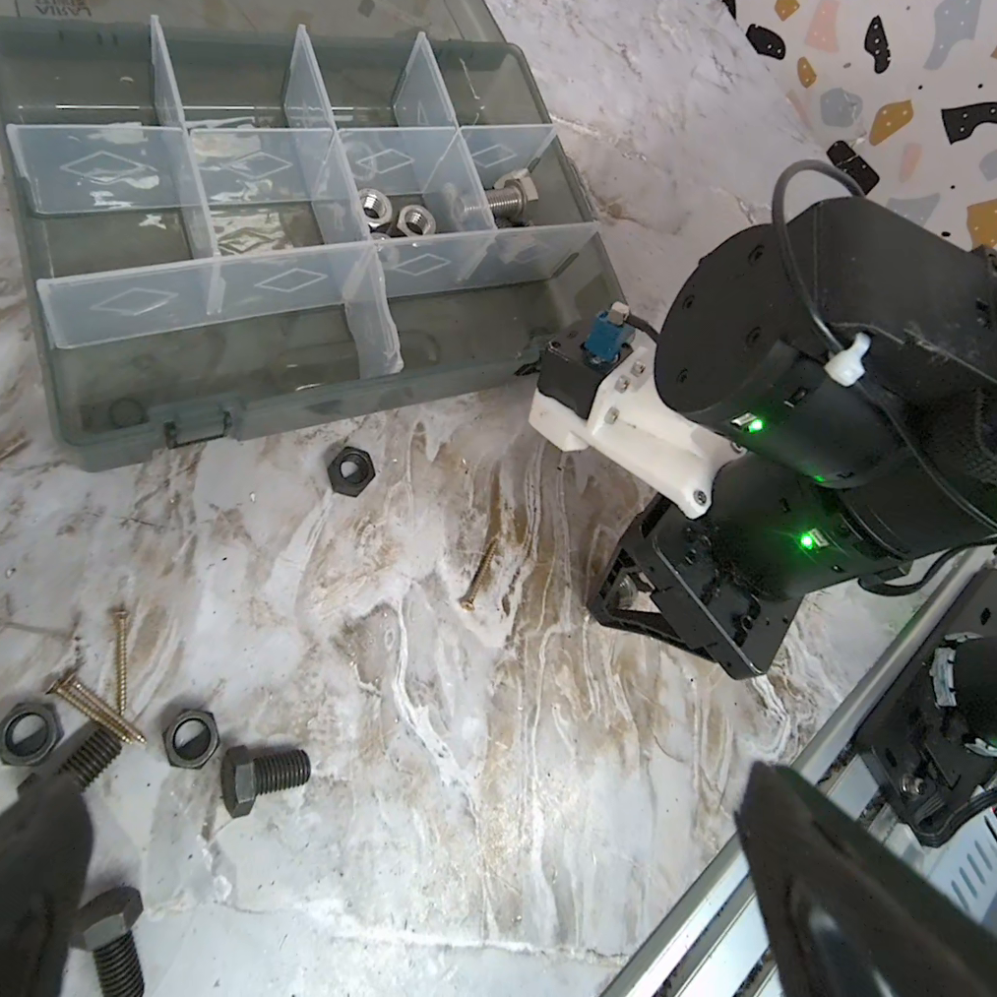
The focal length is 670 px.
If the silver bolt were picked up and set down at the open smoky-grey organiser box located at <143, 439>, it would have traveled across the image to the left.
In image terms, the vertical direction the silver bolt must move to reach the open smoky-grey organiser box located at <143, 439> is down.
